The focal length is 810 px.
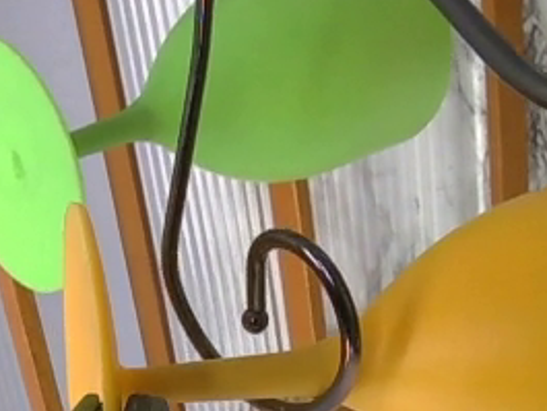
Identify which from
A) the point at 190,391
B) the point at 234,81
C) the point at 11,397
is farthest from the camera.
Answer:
the point at 11,397

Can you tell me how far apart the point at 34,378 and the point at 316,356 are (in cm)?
20.6

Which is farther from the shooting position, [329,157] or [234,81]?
[329,157]

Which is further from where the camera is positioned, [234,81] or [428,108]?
[428,108]

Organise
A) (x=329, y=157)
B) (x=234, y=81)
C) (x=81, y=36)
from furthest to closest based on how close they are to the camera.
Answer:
(x=81, y=36) > (x=329, y=157) > (x=234, y=81)

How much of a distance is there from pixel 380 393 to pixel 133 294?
362mm

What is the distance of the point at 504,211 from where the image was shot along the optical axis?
179 mm

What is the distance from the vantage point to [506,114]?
0.463m

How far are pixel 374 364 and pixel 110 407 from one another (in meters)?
0.059

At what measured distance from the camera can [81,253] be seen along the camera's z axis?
0.161 meters

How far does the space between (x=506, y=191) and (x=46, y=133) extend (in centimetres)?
32.2

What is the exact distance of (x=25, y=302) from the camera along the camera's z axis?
0.323 metres

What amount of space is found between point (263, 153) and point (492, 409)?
144 millimetres

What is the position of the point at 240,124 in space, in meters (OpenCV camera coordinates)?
(-0.011, -0.026, 0.270)

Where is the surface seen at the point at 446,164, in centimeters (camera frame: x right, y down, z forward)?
(10.4, -2.3, 52.0)

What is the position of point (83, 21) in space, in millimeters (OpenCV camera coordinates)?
(-106, -101, 453)

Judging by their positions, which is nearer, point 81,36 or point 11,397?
point 11,397

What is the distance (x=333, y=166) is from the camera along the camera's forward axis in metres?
0.305

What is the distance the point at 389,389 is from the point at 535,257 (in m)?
0.038

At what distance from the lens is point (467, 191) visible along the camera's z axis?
517 millimetres

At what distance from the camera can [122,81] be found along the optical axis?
0.470 m

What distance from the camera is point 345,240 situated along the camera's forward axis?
588mm

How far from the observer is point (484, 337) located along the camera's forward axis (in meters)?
0.157
